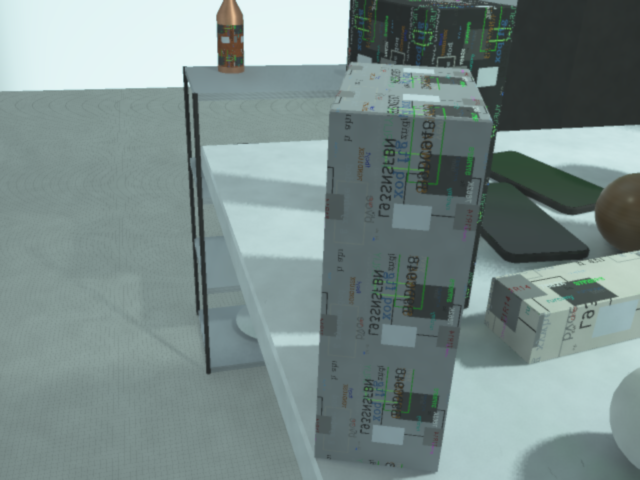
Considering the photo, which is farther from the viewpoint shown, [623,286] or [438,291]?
[623,286]

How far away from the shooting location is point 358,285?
27.0cm

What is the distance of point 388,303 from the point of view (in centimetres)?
27.2

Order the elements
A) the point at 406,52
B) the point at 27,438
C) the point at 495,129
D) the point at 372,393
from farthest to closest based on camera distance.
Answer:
the point at 27,438 > the point at 495,129 > the point at 406,52 > the point at 372,393

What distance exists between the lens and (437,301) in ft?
0.883

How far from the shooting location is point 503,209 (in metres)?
0.589

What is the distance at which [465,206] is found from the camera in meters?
0.249

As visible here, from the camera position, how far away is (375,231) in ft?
0.848

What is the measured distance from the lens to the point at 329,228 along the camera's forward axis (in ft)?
0.855

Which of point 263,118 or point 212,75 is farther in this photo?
point 263,118

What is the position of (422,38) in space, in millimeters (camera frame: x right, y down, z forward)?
(54, -106, 337)

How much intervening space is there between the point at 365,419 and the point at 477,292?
0.197 meters

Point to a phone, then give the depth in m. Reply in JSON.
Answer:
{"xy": [545, 183], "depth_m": 0.655}

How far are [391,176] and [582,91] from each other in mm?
2002

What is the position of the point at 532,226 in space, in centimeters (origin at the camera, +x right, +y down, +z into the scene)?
(18.5, -1.2, 55.7)

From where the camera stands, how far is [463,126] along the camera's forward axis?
23.6 centimetres

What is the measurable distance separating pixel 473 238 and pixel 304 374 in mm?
160

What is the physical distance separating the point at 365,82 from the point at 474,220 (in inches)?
3.18
